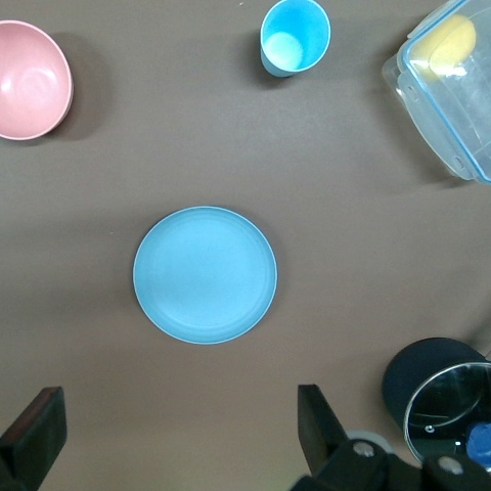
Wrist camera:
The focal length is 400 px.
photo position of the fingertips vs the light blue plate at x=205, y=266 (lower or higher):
lower
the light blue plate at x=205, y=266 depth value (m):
0.564
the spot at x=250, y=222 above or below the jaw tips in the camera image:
above
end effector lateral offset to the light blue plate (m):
0.009 right
